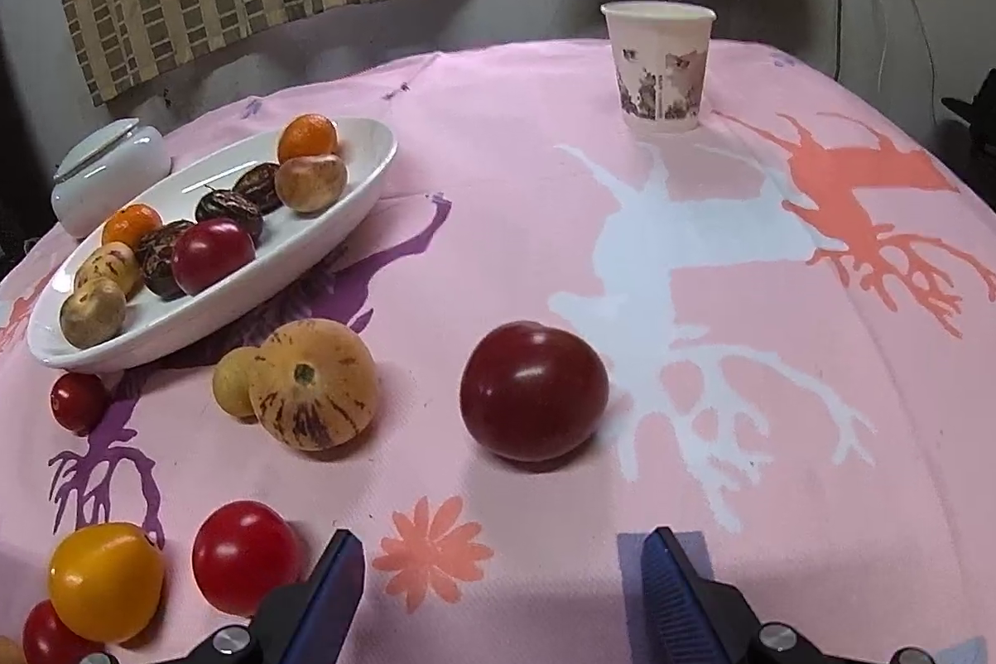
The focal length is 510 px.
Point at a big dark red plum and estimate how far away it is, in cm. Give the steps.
Position in the image: (535, 392)
Opposite edges: (464, 367), (599, 421)
Span in the image = sqrt((599 - 464)^2 + (421 - 367)^2) = 145 px
True span: about 3.9 cm
Distance = focal length * true span / span in the image = 510 * 3.9 / 145 = 13.7 cm
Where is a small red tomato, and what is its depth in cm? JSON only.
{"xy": [243, 554], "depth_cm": 11.4}
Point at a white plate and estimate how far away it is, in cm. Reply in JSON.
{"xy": [364, 152], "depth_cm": 28.1}
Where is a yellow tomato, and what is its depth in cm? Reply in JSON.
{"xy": [104, 578], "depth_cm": 10.7}
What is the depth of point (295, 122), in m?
0.270
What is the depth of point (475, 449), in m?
0.153
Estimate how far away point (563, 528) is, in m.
0.132
